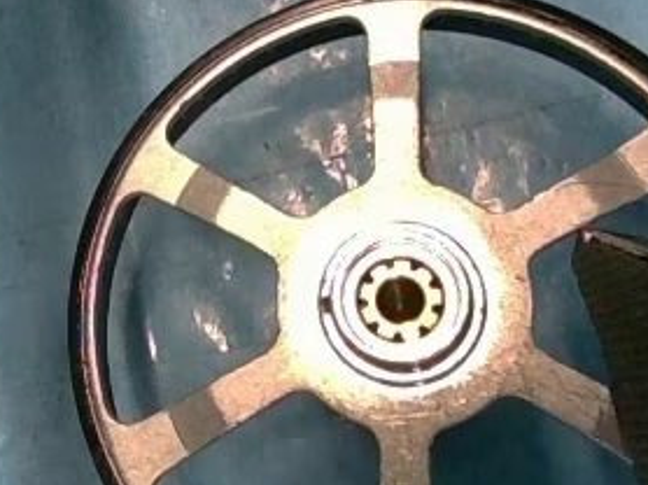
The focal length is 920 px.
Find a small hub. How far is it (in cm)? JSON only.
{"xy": [399, 292], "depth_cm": 11.0}
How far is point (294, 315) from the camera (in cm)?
11.3
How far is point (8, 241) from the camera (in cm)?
14.9
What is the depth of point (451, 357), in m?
0.11
